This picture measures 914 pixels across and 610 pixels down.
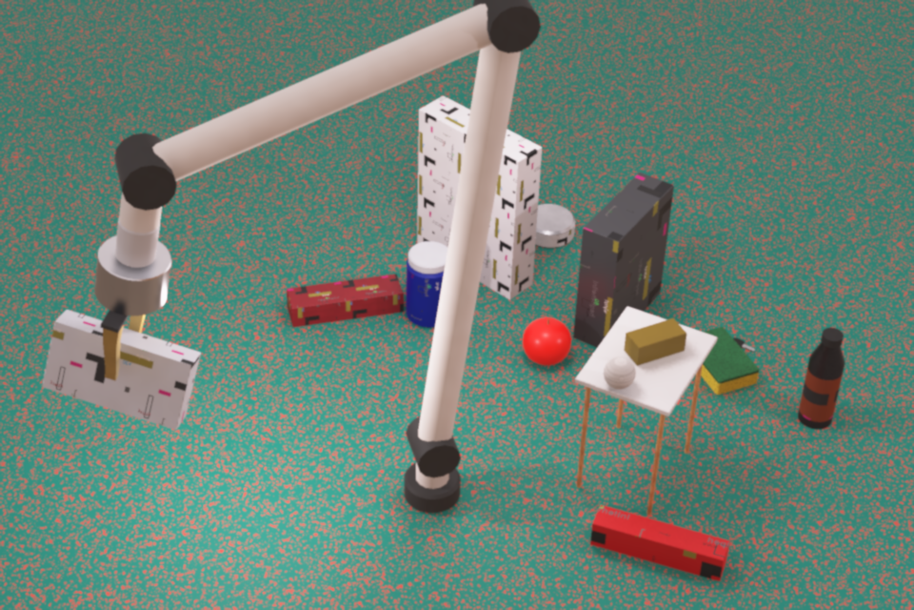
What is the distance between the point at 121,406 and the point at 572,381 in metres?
0.764

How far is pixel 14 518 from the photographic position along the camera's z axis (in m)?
2.343

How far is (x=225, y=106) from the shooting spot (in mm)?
3149

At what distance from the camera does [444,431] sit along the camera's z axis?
2293mm

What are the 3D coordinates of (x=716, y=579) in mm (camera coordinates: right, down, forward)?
(347, 366, 2285)

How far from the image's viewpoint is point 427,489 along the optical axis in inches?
92.78

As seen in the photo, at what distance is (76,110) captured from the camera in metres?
3.127

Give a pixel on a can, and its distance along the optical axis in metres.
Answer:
[554,226], 2.831 metres

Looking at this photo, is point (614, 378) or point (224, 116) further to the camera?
point (614, 378)

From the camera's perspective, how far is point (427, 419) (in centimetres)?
228.5

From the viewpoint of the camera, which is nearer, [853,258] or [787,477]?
[787,477]

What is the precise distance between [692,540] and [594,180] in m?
0.892

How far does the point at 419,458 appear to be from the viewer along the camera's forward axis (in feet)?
7.551

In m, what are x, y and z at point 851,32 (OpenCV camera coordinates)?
(0.788, -0.543, 3.412)

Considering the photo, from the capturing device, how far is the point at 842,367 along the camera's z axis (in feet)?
8.053

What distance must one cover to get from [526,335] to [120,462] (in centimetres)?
63.2

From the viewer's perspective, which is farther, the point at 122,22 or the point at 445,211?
the point at 122,22

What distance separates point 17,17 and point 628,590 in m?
1.822
